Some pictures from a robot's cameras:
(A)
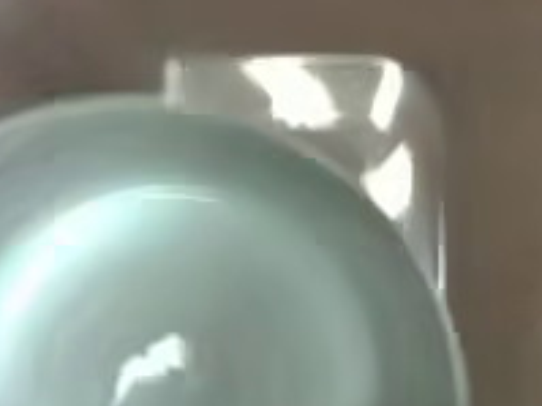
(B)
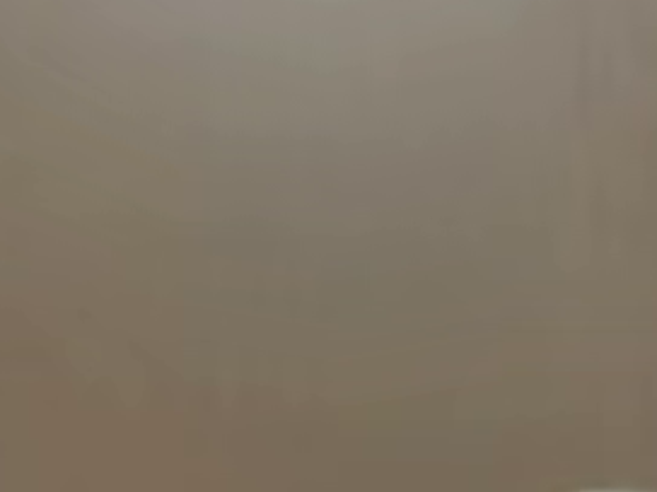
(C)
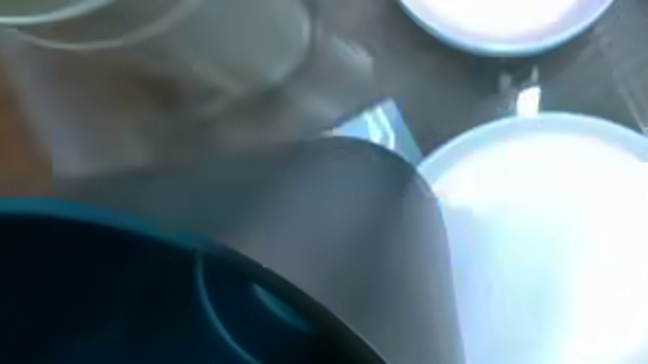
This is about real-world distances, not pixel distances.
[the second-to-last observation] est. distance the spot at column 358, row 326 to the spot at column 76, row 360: 19.0 centimeters
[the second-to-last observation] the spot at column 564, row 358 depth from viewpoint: 52.9 centimeters
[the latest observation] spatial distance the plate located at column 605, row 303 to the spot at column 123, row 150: 24.1 centimeters
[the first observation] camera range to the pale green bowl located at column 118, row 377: 20.9 centimeters
